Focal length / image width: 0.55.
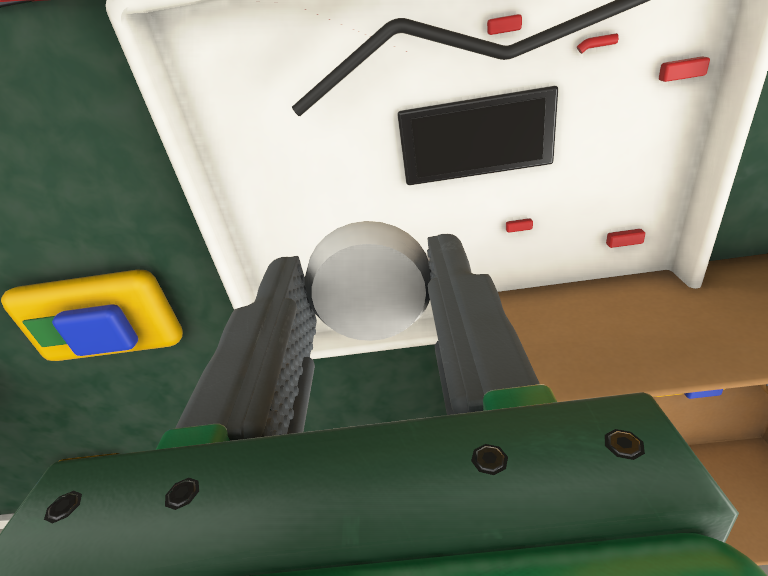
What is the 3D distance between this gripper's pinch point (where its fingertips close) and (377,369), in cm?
59.2

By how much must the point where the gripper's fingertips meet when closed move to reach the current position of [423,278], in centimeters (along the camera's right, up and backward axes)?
(1.8, 0.1, 1.1)

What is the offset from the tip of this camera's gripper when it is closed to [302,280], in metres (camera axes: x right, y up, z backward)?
(-0.022, 0.000, 0.008)

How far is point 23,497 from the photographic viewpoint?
92.1 centimetres

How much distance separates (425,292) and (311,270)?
0.04m

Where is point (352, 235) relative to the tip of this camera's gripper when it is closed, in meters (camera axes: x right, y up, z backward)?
(-0.005, 0.014, 0.016)

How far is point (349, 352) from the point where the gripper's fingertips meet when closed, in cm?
48.5

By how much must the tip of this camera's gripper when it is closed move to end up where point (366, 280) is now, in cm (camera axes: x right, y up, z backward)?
(0.0, 0.0, 1.2)

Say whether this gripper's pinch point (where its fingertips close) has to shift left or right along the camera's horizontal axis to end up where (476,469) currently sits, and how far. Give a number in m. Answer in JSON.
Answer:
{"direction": "right", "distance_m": 0.018}

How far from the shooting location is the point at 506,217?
567mm

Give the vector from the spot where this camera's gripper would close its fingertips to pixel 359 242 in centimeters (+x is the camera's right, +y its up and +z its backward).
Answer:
(-0.2, 1.2, 1.8)

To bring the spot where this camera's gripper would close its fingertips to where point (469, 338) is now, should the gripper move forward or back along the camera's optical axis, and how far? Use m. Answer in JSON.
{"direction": "back", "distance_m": 0.058}

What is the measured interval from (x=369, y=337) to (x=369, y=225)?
0.04m

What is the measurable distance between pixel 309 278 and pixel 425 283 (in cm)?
3.8

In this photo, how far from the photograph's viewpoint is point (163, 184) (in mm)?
546

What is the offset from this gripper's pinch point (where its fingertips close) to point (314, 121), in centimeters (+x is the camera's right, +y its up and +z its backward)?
(-7.4, 18.7, -34.3)

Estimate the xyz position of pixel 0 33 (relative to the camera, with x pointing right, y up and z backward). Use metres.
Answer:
(-0.398, 0.264, -0.453)

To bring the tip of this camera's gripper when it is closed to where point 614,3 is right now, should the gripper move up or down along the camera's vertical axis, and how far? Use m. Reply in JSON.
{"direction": "up", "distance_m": 0.251}

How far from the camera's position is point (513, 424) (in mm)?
63

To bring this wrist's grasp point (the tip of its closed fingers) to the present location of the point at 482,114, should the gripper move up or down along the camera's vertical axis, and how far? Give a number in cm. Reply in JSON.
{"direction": "up", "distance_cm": 19.1}
